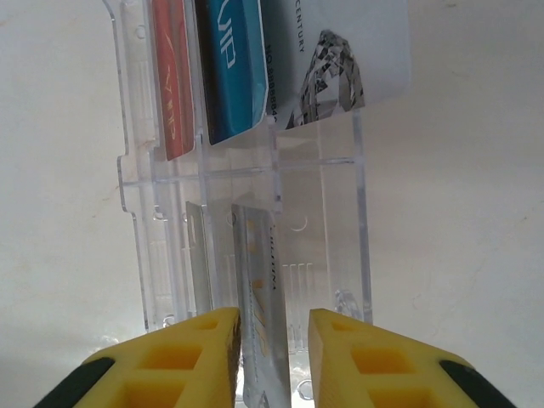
If something were placed exactly halfway between the red card near (174,85) and the pale card near (348,51), would it appear to the right of the red card near (174,85)?
yes
Suppose the red card near (174,85) moved straight down the image without any sideways drift. Would it end up in the right half of the frame?
no
Would a student be correct in claiming the camera is closer to the red card near (174,85) than to the pale card near (348,51)?
no
With x increasing to the right across the image, is the x-coordinate of the pale card near (348,51) less than that of the blue card near (234,68)?
no
